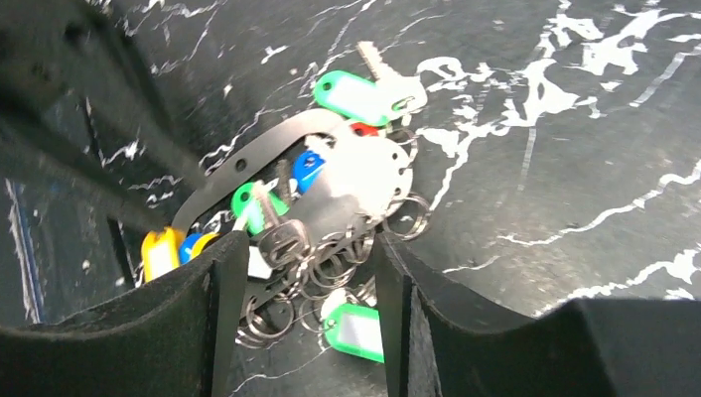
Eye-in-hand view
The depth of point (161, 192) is 25.2 centimetres.
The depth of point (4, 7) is 11.6 centimetres.
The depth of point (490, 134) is 20.8 centimetres.
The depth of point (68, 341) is 4.4 centimetres.
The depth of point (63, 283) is 26.1 centimetres.
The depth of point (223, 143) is 24.7 centimetres.
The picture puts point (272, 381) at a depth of 21.2 centimetres.
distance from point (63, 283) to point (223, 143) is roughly 13.7 centimetres
